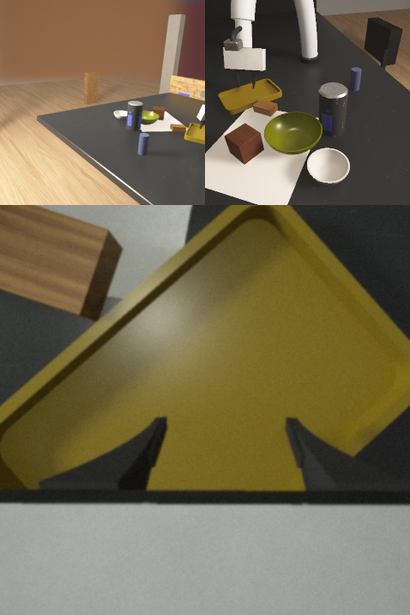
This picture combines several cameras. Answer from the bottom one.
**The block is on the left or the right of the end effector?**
Left.

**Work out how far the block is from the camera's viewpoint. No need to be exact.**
Roughly 14 centimeters.

